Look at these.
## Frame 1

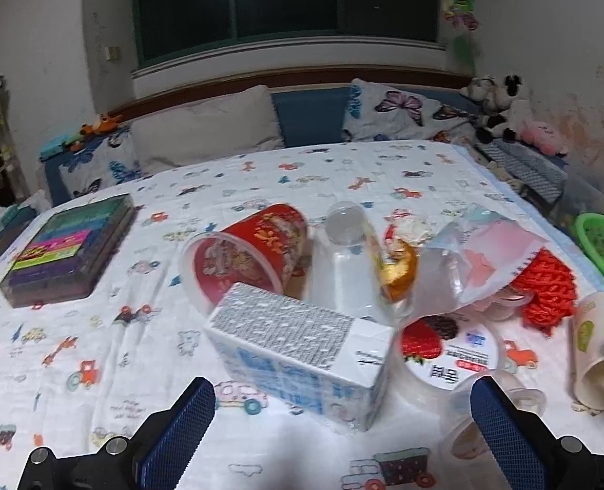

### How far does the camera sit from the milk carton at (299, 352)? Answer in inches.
6.2 inches.

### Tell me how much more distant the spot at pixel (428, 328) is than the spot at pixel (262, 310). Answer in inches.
1.2 inches.

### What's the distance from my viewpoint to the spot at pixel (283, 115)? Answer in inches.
49.9 inches.

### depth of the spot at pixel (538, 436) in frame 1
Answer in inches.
2.1 inches.

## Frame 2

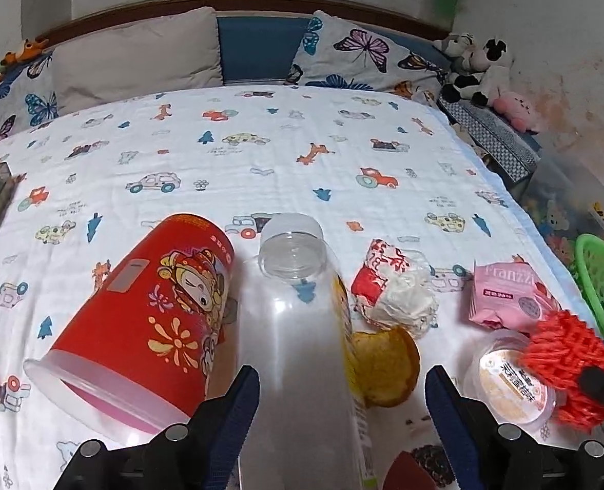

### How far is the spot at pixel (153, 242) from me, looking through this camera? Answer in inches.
5.8 inches.

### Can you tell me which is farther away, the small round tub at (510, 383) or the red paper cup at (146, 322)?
The small round tub.

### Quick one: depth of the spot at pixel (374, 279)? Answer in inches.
6.9 inches.

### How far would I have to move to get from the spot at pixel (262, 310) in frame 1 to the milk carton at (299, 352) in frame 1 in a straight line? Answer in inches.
1.5 inches.

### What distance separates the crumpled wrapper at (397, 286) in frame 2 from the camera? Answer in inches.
6.3 inches.

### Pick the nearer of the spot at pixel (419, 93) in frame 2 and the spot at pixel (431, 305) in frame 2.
The spot at pixel (431, 305) in frame 2.

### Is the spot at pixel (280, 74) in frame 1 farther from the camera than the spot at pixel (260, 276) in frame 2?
Yes.

